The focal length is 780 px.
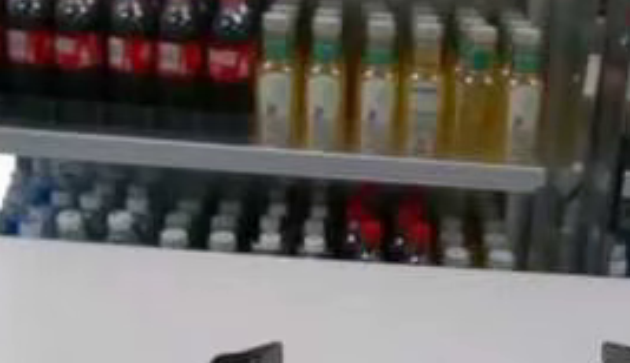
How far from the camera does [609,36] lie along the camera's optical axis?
97.2cm

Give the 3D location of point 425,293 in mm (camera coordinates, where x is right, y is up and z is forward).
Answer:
(85, -85, 585)

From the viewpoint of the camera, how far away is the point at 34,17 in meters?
1.128

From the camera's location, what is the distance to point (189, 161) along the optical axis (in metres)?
1.154

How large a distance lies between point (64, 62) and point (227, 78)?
228 mm

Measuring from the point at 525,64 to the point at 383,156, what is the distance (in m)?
0.249

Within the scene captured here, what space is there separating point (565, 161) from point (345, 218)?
366 millimetres

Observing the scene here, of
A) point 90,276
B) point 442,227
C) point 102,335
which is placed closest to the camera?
point 102,335

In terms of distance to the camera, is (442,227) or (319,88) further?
(442,227)

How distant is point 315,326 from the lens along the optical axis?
0.536 m

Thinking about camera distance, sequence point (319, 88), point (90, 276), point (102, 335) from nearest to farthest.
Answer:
point (102, 335) < point (90, 276) < point (319, 88)

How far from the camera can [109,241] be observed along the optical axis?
1.230m

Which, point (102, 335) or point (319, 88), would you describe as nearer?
point (102, 335)

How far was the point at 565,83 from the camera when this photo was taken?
1.068 metres

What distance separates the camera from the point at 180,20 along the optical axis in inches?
44.02

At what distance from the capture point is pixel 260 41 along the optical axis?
1.142 metres

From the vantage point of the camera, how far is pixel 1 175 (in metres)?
1.839

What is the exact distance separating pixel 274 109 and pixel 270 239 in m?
0.205

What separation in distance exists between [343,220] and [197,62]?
34.9cm

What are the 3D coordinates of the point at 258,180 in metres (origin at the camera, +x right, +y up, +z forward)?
(-0.098, 0.003, 1.439)

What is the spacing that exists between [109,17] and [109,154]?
195 millimetres

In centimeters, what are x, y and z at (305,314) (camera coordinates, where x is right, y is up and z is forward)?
(-0.5, -9.3, 54.9)
